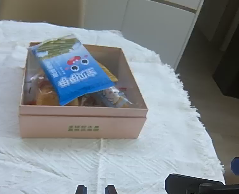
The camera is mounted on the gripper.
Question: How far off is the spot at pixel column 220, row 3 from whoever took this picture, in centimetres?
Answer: 278.5 cm

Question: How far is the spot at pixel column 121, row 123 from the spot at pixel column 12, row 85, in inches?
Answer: 9.1 in

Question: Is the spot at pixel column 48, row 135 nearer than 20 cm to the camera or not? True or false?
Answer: False

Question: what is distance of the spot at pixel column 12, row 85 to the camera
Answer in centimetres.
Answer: 44.0 cm

